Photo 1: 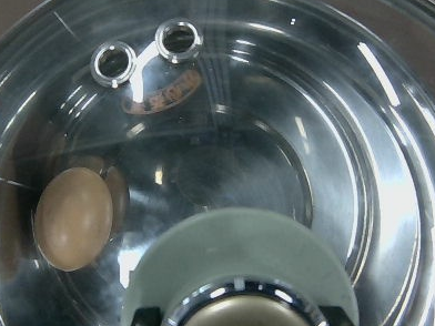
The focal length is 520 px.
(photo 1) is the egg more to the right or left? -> left
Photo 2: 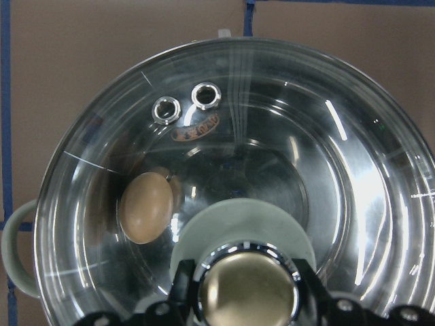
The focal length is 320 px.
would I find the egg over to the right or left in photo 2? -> left
